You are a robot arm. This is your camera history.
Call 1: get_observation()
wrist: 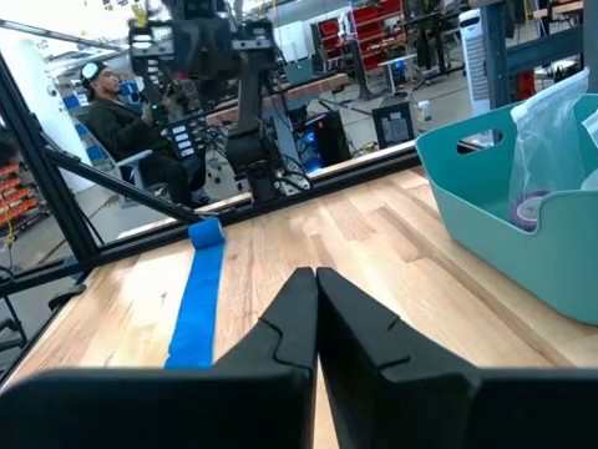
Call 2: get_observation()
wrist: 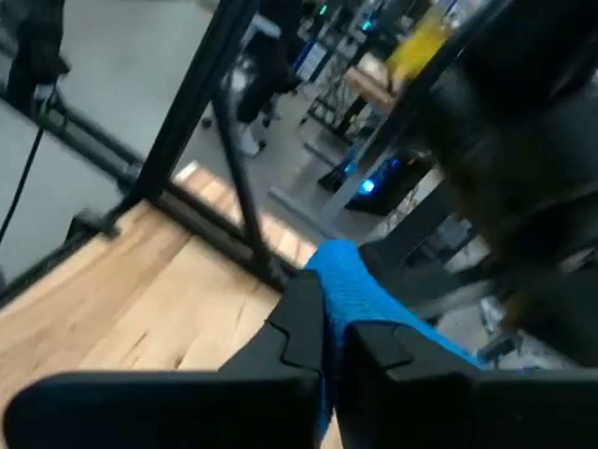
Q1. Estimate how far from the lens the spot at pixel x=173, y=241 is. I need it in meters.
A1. 0.61 m or so.

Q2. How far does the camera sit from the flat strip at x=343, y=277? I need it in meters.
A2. The depth is 0.10 m.

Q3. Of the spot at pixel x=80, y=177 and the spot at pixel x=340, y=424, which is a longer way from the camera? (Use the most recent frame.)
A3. That's the spot at pixel x=80, y=177.

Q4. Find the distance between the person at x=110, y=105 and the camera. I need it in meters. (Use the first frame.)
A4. It's 2.44 m away.

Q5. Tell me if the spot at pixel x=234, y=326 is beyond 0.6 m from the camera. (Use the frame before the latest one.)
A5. no

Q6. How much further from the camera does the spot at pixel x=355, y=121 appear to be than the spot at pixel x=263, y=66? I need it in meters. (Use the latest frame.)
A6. Just about 1.01 m.

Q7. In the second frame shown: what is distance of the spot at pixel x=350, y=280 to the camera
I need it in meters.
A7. Depth: 0.09 m.

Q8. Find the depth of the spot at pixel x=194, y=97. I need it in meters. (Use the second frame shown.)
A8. Depth: 0.54 m.

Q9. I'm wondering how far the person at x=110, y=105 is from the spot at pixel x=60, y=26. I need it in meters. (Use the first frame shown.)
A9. Around 2.36 m.

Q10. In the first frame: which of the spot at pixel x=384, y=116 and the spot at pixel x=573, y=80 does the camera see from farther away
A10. The farther one is the spot at pixel x=384, y=116.

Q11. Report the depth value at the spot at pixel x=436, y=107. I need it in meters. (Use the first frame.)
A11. The depth is 4.26 m.

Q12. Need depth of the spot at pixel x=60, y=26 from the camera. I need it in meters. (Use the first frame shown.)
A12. I'd estimate 3.96 m.

